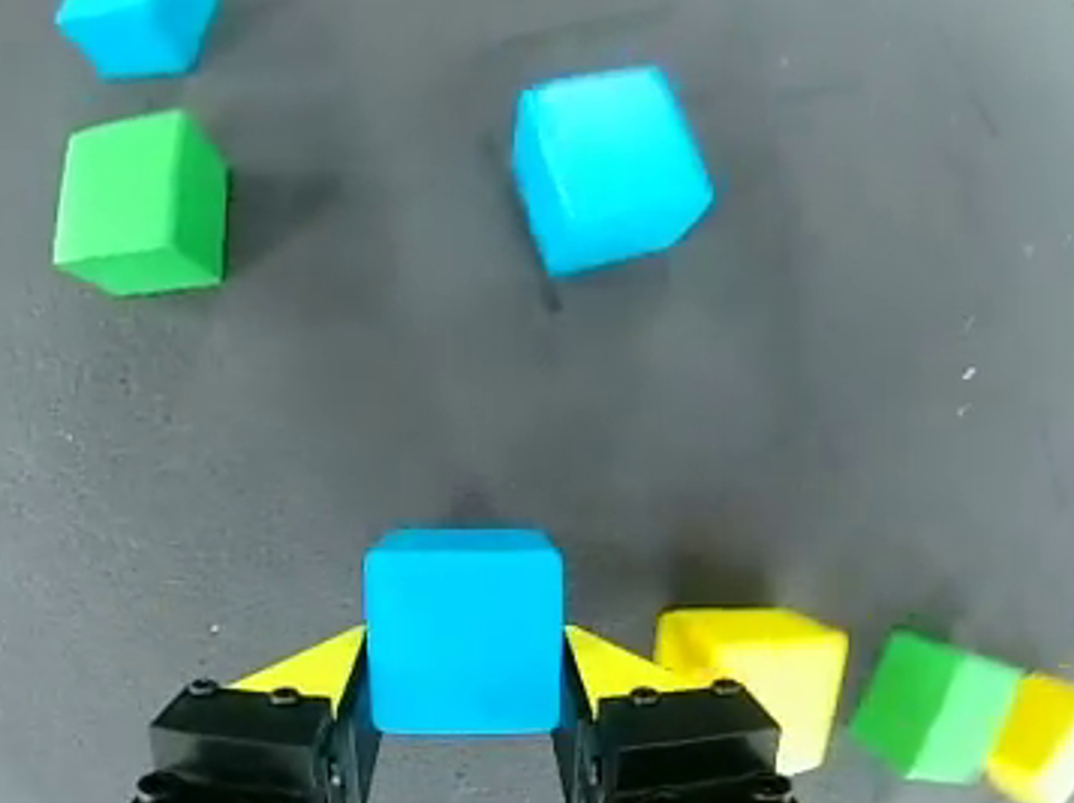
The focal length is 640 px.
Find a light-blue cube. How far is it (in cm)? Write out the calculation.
Position in the image: (464, 636)
Edges: (365, 633), (561, 633)
Size in pixels = 561 - 365 = 196 px
True size: about 2.8 cm
Distance = focal length * true size / size in pixels = 640 * 2.8 / 196 = 9.1 cm
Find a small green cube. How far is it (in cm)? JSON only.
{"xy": [940, 705], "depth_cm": 10.6}
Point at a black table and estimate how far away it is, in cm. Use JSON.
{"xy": [470, 365], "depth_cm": 13.5}
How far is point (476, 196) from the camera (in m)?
0.138
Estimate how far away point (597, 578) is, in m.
0.133
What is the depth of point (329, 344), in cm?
13.5
